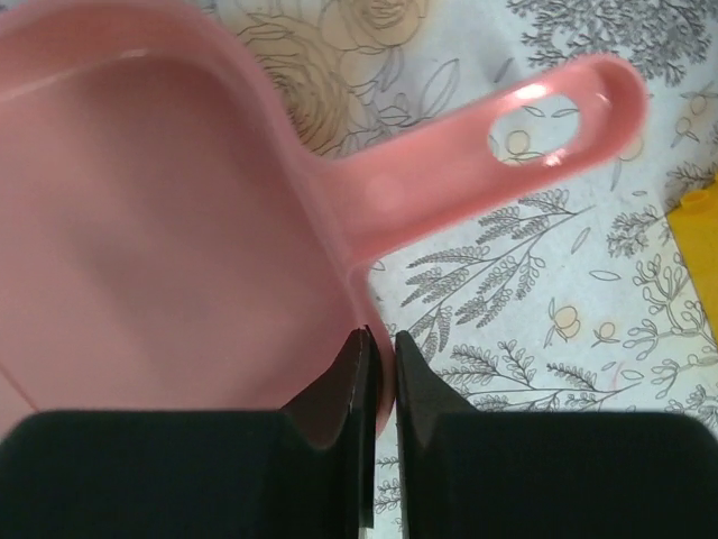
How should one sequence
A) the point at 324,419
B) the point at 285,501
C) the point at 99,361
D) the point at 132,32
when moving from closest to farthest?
the point at 285,501 → the point at 324,419 → the point at 132,32 → the point at 99,361

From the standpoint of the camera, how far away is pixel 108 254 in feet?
0.476

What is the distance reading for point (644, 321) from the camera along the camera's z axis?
0.605 feet

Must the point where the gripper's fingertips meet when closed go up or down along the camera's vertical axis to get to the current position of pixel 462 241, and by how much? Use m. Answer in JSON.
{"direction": "up", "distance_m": 0.030}

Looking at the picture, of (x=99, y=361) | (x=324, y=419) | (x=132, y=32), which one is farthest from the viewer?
(x=99, y=361)

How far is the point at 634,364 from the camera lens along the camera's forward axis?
18.9 centimetres

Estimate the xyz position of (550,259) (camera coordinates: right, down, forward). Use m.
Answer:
(0.069, -0.003, 0.171)

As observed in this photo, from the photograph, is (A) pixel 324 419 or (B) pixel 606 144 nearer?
(A) pixel 324 419

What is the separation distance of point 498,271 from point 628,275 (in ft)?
0.180

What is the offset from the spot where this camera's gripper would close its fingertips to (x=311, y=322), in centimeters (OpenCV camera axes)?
(-2.3, -0.3, 0.8)

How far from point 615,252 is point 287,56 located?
0.436ft

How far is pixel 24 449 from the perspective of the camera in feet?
0.113

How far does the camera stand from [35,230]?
0.141m

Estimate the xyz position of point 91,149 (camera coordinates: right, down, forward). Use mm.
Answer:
(-73, -33, 138)

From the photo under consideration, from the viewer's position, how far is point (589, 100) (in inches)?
5.93

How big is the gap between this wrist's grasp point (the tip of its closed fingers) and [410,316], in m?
0.021

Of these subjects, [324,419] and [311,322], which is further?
[311,322]

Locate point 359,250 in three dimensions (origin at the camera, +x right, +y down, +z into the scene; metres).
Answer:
(0.000, -0.006, 0.151)

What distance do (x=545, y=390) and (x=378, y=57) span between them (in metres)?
0.136

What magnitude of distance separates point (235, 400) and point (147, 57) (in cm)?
10.5

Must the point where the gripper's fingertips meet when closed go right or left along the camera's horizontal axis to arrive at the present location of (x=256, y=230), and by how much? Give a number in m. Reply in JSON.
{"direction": "left", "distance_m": 0.039}

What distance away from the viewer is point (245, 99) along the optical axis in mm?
137

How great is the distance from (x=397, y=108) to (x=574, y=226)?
7.7cm

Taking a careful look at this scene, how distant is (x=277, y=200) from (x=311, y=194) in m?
0.012

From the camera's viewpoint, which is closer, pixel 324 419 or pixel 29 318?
pixel 324 419

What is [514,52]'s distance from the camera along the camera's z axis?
0.150m

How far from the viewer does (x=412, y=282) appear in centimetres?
16.4
